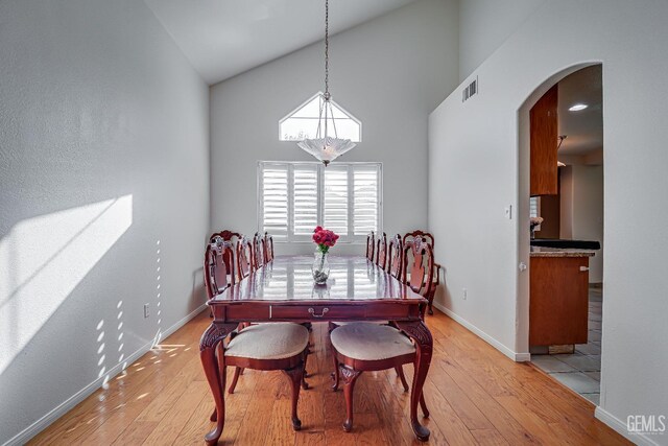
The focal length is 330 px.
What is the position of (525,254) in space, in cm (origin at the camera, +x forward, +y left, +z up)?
(279, -163, -27)

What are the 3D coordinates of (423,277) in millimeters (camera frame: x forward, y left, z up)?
(2254, -612, -372)

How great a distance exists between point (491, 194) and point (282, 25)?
3.21m

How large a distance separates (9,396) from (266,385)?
1389 mm

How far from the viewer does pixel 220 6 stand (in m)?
3.34

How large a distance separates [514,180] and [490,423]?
189cm

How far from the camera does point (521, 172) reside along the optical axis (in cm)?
279

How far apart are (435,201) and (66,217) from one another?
410cm

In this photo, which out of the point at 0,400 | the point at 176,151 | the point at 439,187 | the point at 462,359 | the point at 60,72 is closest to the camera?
the point at 0,400

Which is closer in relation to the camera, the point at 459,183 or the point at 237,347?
the point at 237,347

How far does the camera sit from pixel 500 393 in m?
2.26

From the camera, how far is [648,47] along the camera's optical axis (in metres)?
1.69

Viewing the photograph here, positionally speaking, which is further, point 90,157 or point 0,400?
point 90,157

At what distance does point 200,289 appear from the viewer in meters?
4.41

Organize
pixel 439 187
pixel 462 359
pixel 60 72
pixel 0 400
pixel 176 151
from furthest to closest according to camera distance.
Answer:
pixel 439 187 > pixel 176 151 > pixel 462 359 > pixel 60 72 > pixel 0 400

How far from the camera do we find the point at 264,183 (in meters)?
4.88

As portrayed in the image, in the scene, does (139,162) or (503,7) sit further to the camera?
(503,7)

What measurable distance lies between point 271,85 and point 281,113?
17.2 inches

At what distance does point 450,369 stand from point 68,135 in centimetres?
318

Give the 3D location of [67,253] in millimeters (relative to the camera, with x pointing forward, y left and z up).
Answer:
(2055, 1668, -189)

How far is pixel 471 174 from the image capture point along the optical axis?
3.61m

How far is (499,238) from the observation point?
3045mm

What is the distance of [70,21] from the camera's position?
2.10m
